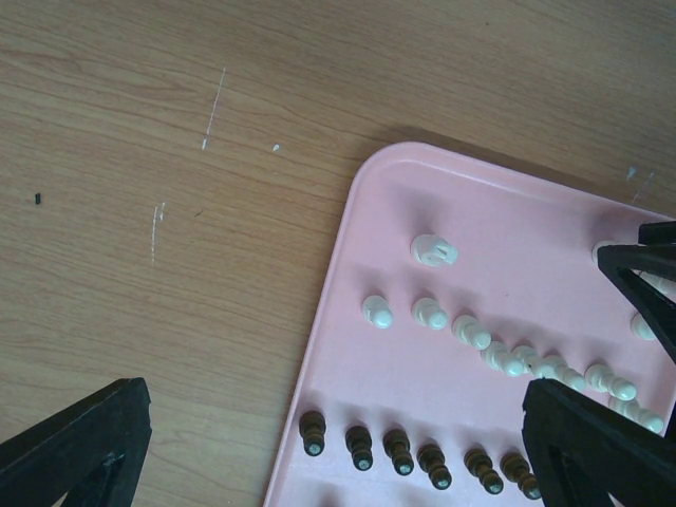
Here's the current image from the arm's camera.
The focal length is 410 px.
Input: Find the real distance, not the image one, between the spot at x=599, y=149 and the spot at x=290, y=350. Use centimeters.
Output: 21.9
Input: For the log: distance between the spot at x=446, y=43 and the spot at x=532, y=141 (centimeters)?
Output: 7.6
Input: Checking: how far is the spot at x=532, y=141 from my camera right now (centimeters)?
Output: 24.2
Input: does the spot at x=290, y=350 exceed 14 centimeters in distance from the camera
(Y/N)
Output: Y
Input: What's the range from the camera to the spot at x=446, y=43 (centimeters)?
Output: 23.5
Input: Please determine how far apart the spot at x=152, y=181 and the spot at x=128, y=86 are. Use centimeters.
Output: 5.3
